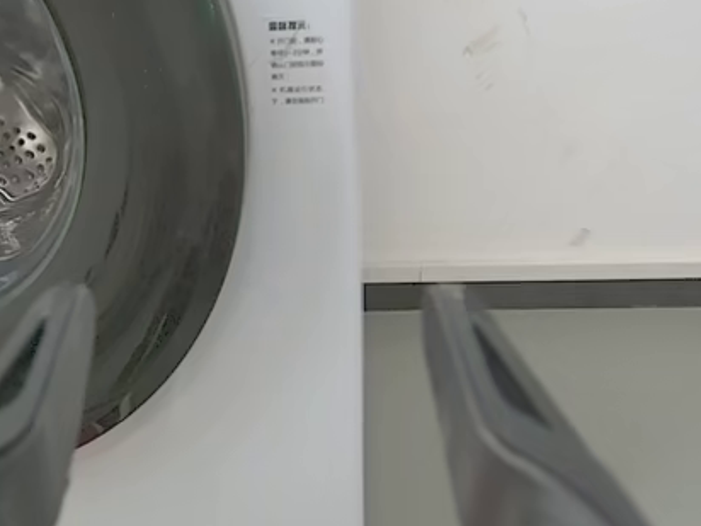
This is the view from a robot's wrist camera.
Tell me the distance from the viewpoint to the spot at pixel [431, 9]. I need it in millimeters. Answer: Somewhere near 1026 mm.
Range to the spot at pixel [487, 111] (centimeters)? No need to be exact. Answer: Maybe 108 cm.
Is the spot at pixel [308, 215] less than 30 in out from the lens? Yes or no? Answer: Yes
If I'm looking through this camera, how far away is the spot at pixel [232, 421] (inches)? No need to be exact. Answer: It's 22 in away.
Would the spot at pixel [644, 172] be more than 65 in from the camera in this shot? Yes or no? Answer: No
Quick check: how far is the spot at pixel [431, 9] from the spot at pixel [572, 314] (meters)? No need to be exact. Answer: My estimate is 0.46 m.
